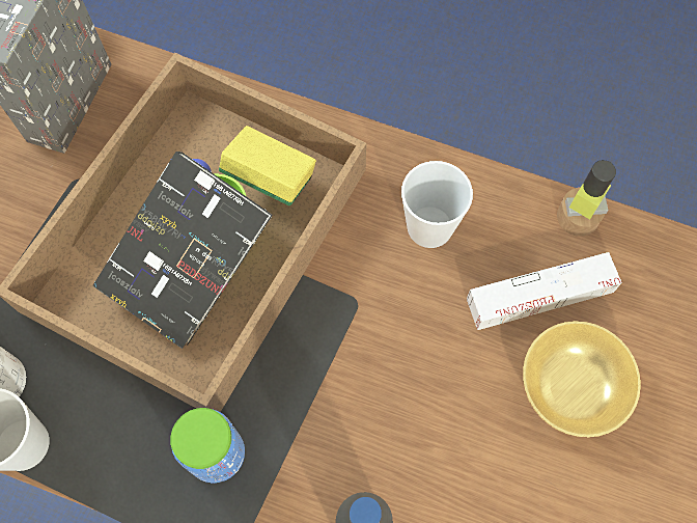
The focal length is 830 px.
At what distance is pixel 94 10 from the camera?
2.178 m

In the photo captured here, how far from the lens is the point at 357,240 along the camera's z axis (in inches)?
44.70

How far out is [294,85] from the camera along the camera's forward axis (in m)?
2.092

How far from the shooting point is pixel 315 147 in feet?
3.837

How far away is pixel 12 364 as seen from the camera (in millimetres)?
1022

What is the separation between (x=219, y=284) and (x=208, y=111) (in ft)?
1.002

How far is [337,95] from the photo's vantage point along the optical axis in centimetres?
208.0

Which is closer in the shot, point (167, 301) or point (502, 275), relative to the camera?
point (167, 301)

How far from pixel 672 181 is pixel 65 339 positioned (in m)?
1.497

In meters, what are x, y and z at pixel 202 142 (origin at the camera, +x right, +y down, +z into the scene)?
(-0.207, -0.169, 1.188)

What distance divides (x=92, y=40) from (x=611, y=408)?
856 mm

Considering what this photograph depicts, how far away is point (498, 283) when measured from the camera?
1069 mm

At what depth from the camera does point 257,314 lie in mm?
1015

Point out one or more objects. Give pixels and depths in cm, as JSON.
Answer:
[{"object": "bowl", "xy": [581, 379], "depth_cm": 105.6}, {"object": "cylinder", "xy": [600, 177], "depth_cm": 102.3}]

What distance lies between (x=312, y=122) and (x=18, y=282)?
1.394ft

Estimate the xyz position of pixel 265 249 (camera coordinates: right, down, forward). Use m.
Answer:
(-0.113, -0.016, 1.126)
